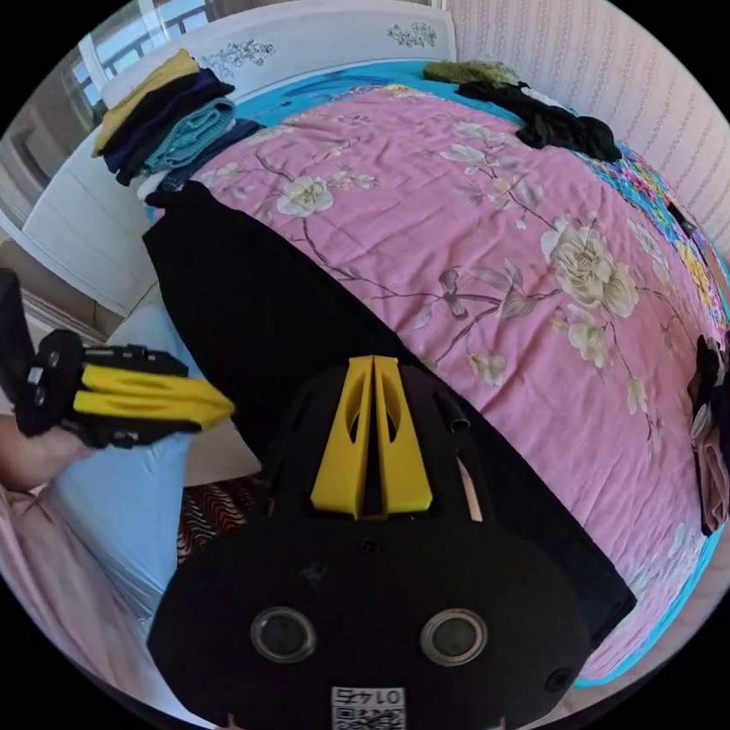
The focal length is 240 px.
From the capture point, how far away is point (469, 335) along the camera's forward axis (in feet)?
0.745

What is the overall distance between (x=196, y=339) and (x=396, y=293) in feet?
0.827

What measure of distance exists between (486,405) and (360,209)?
0.287 m

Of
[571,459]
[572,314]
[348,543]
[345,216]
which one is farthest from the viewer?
[345,216]

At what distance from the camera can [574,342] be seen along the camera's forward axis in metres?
0.207

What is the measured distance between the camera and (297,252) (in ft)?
0.882

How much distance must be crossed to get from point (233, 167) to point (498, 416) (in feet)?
2.074

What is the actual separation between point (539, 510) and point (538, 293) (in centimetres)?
23.8

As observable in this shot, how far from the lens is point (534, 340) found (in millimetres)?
215

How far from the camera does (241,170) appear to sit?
345 mm

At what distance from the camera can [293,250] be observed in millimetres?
270

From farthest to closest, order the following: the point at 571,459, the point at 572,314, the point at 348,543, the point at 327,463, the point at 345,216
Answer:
1. the point at 345,216
2. the point at 572,314
3. the point at 571,459
4. the point at 327,463
5. the point at 348,543

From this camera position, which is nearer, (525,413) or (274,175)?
(525,413)

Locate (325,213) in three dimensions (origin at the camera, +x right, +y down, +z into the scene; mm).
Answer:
(-56, -206, 287)

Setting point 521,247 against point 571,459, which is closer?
point 571,459

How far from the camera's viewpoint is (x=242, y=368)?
24.4 centimetres

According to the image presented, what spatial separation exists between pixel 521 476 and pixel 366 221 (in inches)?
13.29

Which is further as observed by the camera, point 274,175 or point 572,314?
point 274,175

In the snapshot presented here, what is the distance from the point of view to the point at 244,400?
237 millimetres

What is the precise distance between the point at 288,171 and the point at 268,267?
0.730ft

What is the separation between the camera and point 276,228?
291 millimetres

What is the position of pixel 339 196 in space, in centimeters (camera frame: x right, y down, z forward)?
(-3.8, -24.3, 29.4)

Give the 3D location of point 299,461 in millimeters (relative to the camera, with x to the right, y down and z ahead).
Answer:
(-21, 30, 70)
